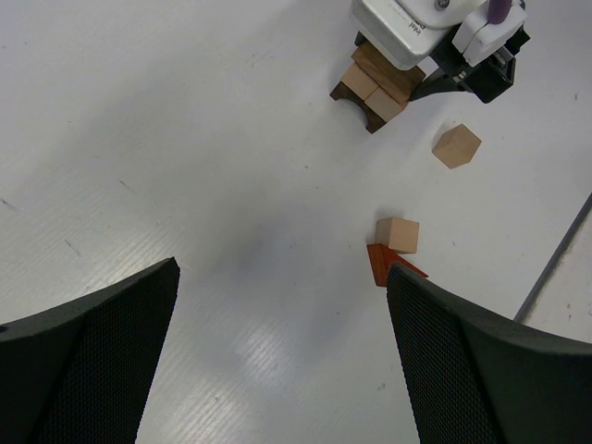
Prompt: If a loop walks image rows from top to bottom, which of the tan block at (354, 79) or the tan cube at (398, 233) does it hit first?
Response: The tan block.

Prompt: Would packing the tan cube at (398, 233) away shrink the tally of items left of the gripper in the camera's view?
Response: No.

